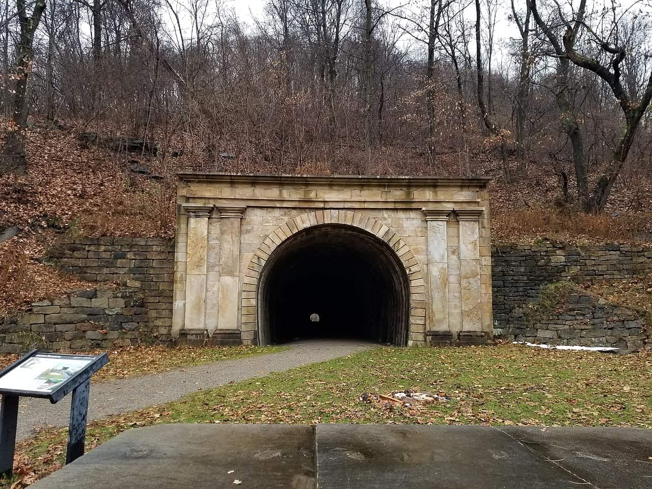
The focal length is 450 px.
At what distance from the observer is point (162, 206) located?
17.6 meters

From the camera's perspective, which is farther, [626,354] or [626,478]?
[626,354]

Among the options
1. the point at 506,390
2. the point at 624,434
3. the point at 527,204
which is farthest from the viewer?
the point at 527,204

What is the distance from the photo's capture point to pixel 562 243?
16.1 metres

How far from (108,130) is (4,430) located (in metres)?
21.9

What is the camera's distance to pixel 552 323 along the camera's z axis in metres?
14.6

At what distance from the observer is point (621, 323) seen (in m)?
13.8

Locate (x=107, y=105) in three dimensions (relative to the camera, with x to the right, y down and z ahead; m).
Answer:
(-10.98, -6.99, 22.44)

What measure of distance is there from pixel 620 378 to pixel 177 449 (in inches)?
334

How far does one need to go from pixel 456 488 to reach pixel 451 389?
4.60 m

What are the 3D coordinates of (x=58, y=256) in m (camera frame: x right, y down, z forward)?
(-7.99, 0.36, 13.35)

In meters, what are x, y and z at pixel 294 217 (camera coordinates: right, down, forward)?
(-0.92, -0.80, 13.14)

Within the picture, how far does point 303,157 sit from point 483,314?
12860 mm

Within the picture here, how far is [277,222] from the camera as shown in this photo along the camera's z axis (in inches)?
516

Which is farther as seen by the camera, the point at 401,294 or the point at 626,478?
the point at 401,294

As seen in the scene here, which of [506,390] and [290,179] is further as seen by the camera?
[290,179]

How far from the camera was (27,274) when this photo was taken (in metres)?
12.6

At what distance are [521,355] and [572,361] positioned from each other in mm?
1235

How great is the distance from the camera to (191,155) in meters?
21.8

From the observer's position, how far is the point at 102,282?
13195mm

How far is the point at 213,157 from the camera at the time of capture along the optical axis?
21.8m

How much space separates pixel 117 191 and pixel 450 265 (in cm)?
1371

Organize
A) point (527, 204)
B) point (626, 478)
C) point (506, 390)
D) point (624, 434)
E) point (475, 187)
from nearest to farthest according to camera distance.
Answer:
1. point (626, 478)
2. point (624, 434)
3. point (506, 390)
4. point (475, 187)
5. point (527, 204)
